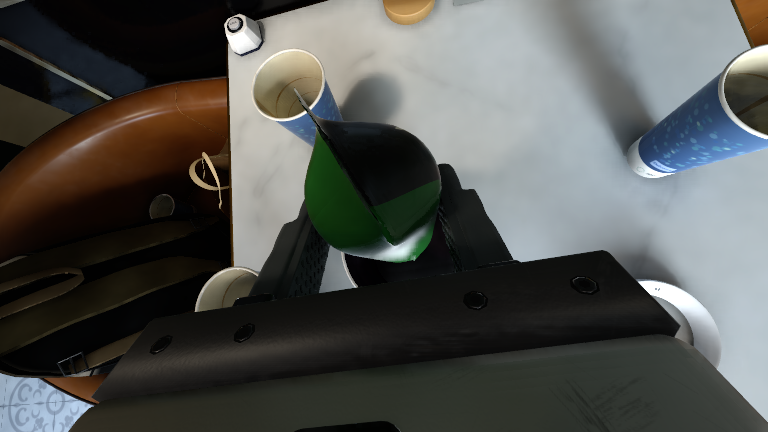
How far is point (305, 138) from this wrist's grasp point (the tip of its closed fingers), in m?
0.27

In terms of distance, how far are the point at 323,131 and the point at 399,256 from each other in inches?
3.21

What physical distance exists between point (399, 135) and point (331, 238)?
45 mm

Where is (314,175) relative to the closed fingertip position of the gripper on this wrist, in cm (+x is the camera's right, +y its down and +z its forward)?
(-2.3, -0.2, -5.0)

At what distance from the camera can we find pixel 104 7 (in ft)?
1.64

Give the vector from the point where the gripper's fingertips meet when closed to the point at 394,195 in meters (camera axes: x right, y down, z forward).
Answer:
(0.005, 0.006, -0.059)

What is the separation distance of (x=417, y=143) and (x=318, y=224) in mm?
47

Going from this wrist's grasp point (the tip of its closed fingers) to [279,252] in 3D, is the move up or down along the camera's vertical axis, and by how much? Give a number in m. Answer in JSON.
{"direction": "down", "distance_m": 0.026}

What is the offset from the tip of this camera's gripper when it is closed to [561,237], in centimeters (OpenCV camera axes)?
(24.5, 4.2, 24.3)

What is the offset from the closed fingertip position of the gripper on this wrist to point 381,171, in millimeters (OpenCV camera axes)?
(1, -3, -57)

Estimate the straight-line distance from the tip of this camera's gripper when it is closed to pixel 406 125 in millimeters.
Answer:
340

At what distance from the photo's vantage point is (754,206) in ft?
1.19

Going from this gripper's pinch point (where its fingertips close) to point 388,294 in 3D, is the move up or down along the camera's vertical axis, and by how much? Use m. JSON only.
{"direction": "down", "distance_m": 0.030}

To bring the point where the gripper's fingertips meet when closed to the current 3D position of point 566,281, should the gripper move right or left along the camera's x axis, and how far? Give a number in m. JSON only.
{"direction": "right", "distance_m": 0.038}

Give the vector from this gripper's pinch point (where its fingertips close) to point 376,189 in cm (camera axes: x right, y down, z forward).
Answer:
(-0.1, 0.4, -6.1)

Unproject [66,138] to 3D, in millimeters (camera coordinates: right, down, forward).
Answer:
(-650, -159, 591)

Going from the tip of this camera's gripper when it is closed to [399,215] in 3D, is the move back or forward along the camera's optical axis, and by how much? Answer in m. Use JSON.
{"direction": "back", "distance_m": 0.061}

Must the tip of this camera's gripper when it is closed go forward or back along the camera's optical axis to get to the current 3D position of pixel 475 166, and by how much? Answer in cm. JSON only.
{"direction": "forward", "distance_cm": 28.0}

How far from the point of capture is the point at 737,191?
14.54 inches

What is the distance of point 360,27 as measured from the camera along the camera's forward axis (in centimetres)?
50.9
